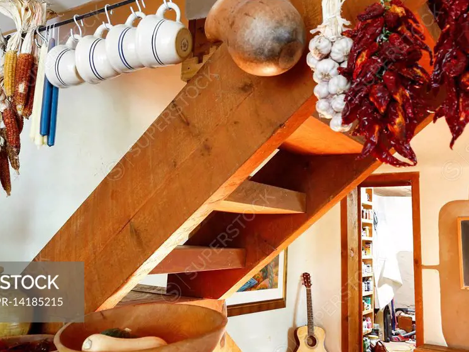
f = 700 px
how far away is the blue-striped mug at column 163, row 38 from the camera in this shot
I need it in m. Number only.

1.26

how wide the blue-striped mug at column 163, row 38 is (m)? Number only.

0.12

